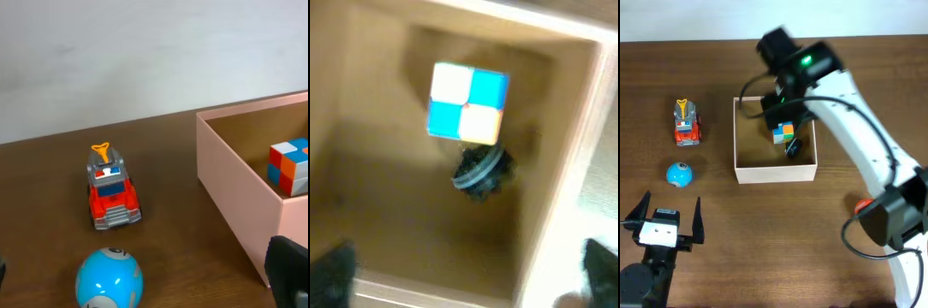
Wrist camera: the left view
Find: distance between gripper tips and the cube located at [300, 167].
=> approx. 12in
How much does the wrist need to advance for the fingertips to be even with the ball located at [109, 278]?
=> approx. 3in
Does the truck located at [111, 192] lie closer than 5in to the tips of the claw? Write 1 for yes and 0 for no.
=> 0
Relative to the gripper, is the ball located at [109, 278] on the left? Write 1 for yes and 0 for no.
=> 1
